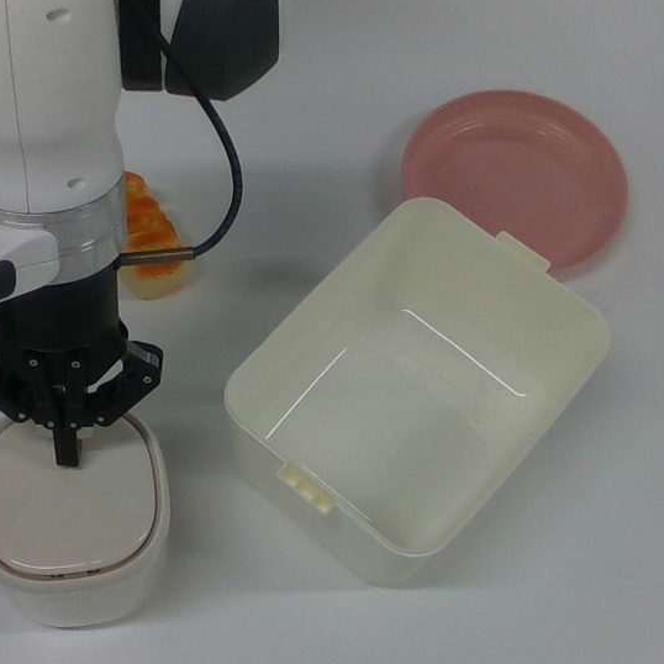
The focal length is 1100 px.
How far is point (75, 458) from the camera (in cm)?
72.6
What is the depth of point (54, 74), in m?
0.497
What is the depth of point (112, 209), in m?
0.572
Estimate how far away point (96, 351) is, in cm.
65.5
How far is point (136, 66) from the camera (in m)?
0.583
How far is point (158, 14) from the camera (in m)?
0.560
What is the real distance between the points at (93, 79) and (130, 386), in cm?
21.8
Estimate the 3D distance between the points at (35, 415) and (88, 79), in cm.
25.9
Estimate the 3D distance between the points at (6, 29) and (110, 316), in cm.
19.5
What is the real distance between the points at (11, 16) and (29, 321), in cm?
18.2
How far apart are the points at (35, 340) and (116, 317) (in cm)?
5.4
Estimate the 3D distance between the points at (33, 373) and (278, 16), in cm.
24.8
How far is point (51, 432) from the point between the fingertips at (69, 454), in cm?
3.1
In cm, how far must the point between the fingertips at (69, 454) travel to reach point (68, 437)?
3.2
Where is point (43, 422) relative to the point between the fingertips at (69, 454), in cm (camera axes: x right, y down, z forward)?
-1.1, -2.3, -4.0
